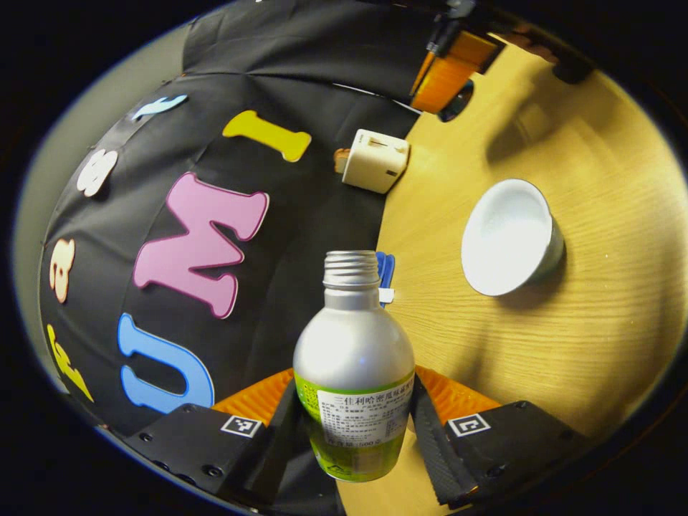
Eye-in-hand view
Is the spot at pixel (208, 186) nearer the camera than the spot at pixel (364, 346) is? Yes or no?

No

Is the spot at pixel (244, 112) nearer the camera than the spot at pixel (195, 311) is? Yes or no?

No

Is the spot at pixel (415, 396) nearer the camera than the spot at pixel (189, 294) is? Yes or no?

Yes

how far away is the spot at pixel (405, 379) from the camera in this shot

89 mm

